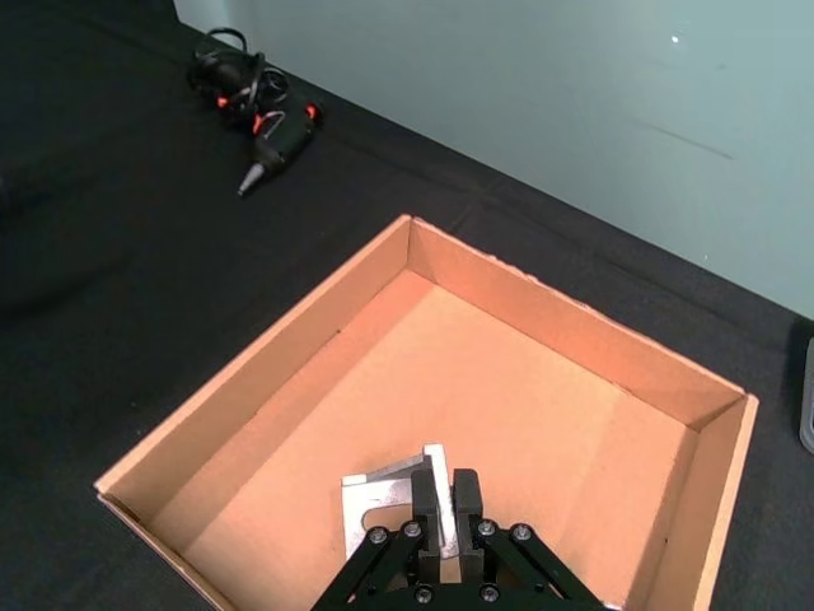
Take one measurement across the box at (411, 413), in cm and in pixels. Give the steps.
Physical span ≈ 25.0 cm
Edge pixels: (174, 413), (754, 413)
Apparent span = 754 − 174 = 580 px
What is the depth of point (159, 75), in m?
0.446
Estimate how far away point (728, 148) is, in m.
0.528
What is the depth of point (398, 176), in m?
0.379
